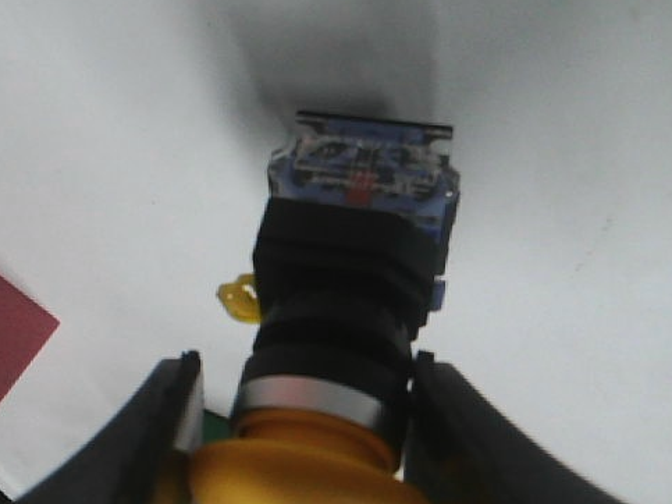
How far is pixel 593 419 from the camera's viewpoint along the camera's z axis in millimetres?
192

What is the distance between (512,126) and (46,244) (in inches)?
5.61

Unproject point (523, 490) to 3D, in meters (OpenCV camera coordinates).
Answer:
(0.021, 0.026, 0.077)

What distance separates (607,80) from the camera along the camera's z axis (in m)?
0.135

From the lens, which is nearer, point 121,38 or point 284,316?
point 284,316

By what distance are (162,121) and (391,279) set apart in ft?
0.270

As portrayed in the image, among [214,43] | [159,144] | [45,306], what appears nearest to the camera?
[214,43]

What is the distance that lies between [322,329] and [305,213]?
0.073 ft

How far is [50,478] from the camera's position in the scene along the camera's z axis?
0.261ft

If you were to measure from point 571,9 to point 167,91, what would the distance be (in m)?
0.090

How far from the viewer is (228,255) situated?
0.191m

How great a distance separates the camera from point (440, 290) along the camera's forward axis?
0.437ft

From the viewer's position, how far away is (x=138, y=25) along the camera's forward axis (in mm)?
153

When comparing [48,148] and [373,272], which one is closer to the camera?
[373,272]

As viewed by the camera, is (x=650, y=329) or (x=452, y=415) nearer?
(x=452, y=415)

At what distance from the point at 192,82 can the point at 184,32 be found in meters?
0.012

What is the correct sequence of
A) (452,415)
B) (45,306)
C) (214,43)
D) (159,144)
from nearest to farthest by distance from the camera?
(452,415), (214,43), (159,144), (45,306)

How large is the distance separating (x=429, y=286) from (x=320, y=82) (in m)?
0.057

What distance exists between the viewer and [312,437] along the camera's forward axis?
0.100 m

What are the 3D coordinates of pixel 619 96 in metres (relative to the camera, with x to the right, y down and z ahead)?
(0.055, -0.030, 0.136)

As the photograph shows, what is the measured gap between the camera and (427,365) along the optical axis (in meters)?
0.117

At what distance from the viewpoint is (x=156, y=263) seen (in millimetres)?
200

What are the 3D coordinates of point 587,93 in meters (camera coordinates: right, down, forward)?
(0.050, -0.031, 0.138)
